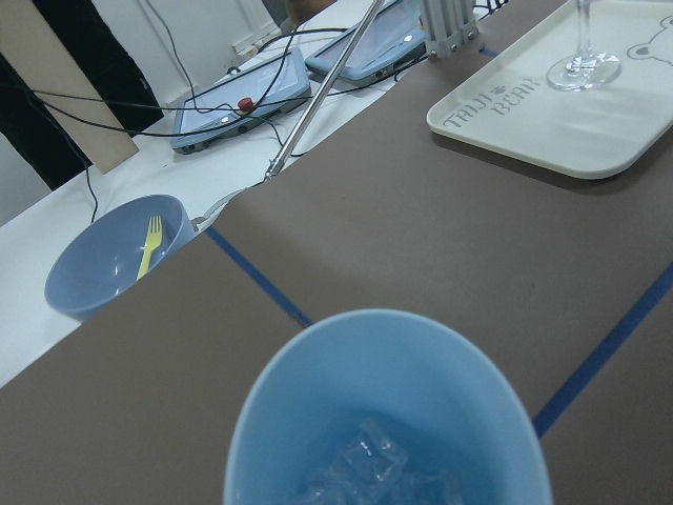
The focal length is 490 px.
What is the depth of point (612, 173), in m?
0.385
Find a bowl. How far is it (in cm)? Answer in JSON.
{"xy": [95, 270], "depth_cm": 66.5}
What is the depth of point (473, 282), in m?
0.374
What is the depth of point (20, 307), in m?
0.790
